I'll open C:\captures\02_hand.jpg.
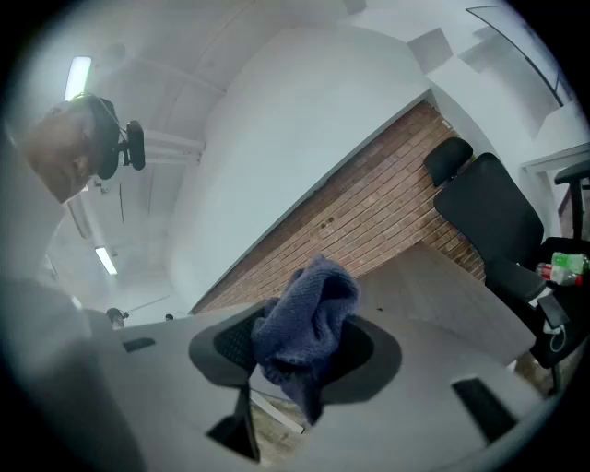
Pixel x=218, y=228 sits one hundred thirty-six centimetres from the camera.
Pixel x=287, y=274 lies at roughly one hundred nineteen centimetres from the camera.
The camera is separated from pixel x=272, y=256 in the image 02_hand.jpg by one hundred twenty-four centimetres.
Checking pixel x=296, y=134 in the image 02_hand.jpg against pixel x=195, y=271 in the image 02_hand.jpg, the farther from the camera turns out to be pixel x=195, y=271 in the image 02_hand.jpg.
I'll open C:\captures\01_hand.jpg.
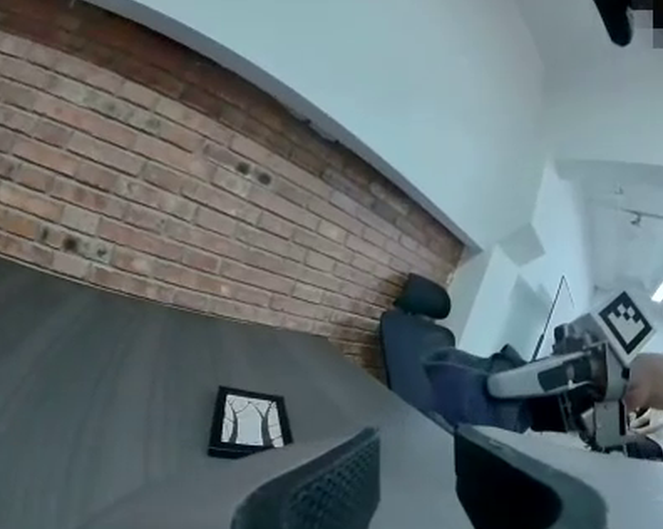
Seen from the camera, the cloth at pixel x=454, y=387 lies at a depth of twenty centimetres.
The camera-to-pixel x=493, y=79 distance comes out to one hundred two centimetres.
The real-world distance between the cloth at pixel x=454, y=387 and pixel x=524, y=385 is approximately seven centimetres.
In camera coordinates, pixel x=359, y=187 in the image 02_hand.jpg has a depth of eighty-one centimetres.
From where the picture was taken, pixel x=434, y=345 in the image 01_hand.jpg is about one hundred four centimetres away.
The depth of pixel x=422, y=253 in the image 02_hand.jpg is fifty-four centimetres.
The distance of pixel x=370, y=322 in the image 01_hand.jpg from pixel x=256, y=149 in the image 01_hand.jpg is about seventy-seven centimetres.
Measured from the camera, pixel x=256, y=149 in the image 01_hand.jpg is seventy-seven centimetres away.
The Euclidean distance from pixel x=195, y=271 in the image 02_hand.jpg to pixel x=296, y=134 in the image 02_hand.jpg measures two hundred twenty-eight centimetres.
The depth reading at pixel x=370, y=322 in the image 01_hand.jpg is one hundred seven centimetres.
